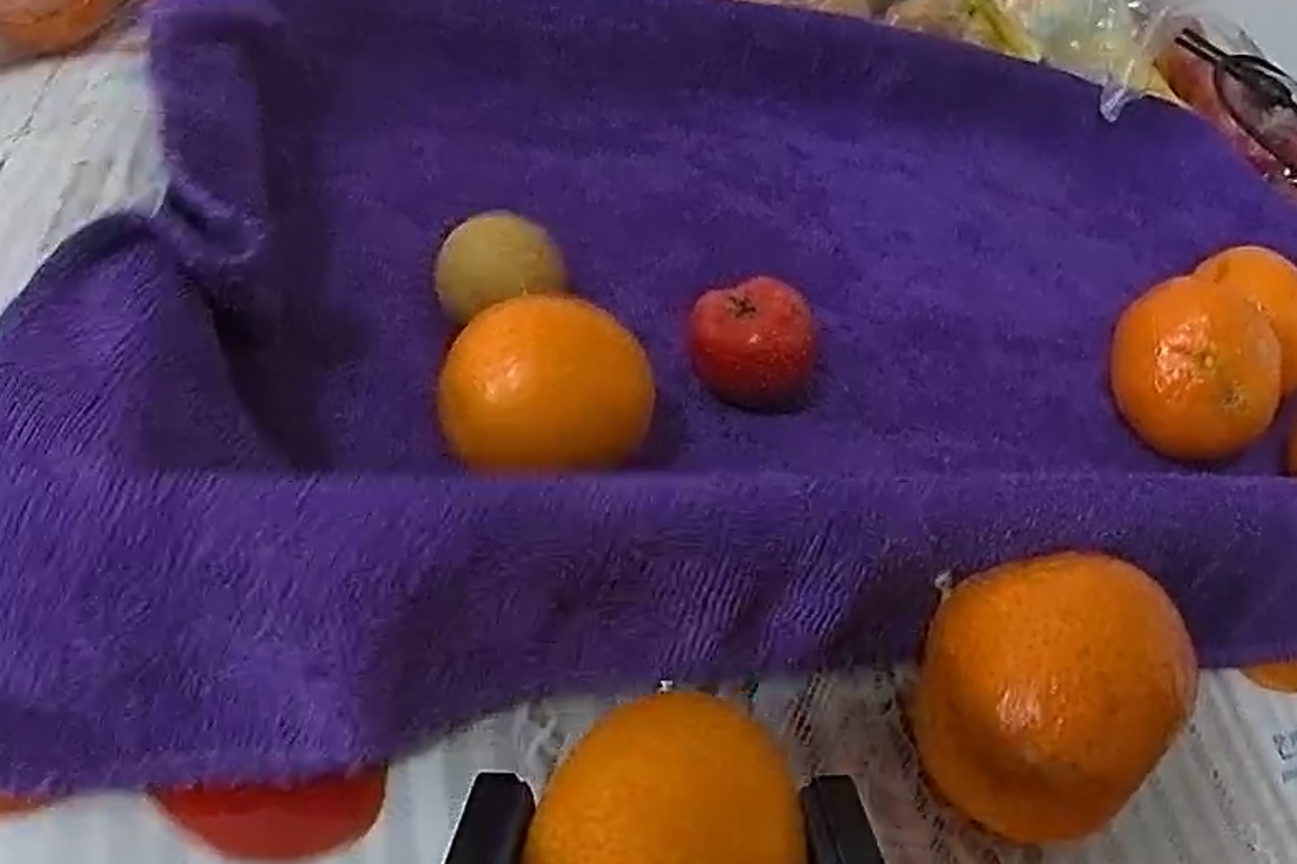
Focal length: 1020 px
> In a left-right mirrored copy of the photo, which side of the yellow-green fruit located at [499, 263] is the loose orange located at [1053, 697] on, right or left?
a. left
b. right
a. left
> From the camera's view, does putting your hand on the left side of the yellow-green fruit located at [499, 263] and pushing move the yellow-green fruit located at [499, 263] toward the small red fruit located at [755, 342]?
a. yes
b. no
a. yes
> Seen from behind a backlit sign showing this photo, does the loose orange located at [1053, 697] appear to the right or left of the small red fruit located at [755, 342]?
a. right
b. left
b. left
